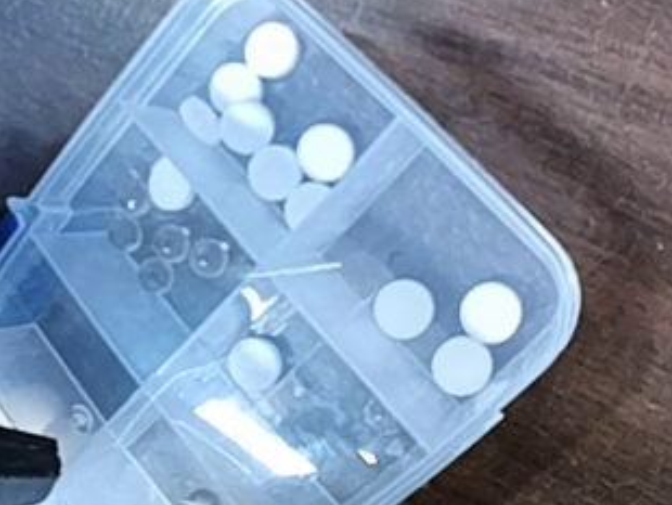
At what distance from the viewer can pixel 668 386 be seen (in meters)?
0.094

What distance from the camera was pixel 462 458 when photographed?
104 mm

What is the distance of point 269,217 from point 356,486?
0.040 m

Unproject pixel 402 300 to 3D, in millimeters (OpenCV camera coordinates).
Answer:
(9, 6, 99)

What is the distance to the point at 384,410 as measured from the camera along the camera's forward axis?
0.099 meters

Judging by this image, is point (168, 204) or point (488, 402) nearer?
point (488, 402)

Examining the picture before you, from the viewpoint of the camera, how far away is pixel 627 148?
0.094 m

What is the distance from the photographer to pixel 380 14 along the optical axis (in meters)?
0.104

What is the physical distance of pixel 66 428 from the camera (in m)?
0.116

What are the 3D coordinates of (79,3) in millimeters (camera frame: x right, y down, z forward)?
(-46, -44, 121)

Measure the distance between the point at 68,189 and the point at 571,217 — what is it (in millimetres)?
72

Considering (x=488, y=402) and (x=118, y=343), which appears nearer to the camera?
(x=488, y=402)

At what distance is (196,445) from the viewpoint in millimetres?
109

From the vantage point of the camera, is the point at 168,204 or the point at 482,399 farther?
the point at 168,204

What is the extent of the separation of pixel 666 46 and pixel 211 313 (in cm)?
7.6

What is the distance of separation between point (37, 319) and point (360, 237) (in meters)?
0.056

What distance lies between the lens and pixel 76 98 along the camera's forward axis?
0.401 ft

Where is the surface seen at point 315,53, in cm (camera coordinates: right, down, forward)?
(-0.3, -2.8, 10.0)

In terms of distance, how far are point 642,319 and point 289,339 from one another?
50 mm

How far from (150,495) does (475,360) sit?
0.055 meters

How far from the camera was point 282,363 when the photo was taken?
0.106m
